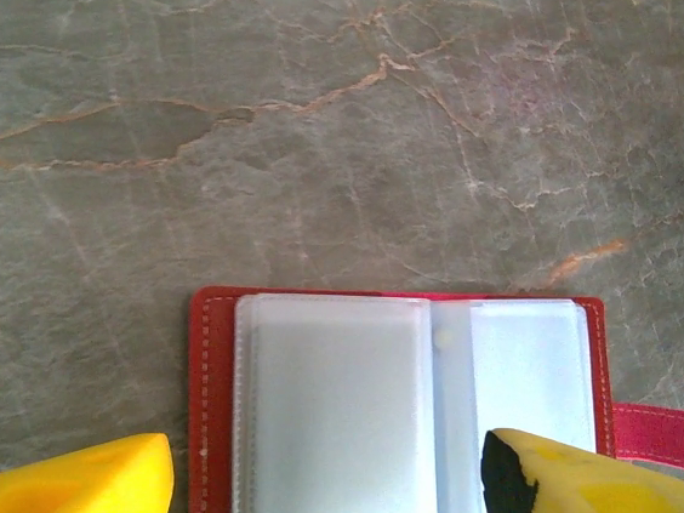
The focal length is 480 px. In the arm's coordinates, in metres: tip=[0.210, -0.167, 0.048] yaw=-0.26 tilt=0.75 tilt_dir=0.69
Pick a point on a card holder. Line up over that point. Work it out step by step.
Card holder: pixel (397, 387)
Spot straight below the gripper: (272, 433)
Error right in the image ≈ 0.036 m
Error up in the image ≈ 0.010 m
Image right, in the arm's axes = (cos(yaw), sin(yaw)) = (cos(-0.26), sin(-0.26)) = (0.966, -0.257)
Image up, in the arm's axes = (-sin(yaw), cos(yaw)) = (0.257, 0.966)
Move = error right × image right + error up × image up = 0.036 × (0.966, -0.257) + 0.010 × (0.257, 0.966) = (0.037, 0.000) m
Goal = tip + move = (0.210, -0.167) + (0.037, 0.000) = (0.247, -0.167) m
Length of the move = √(0.037² + 0.000²) = 0.037 m
Lined up to begin with (within 0.02 m)? 0.037 ≥ 0.02, so no
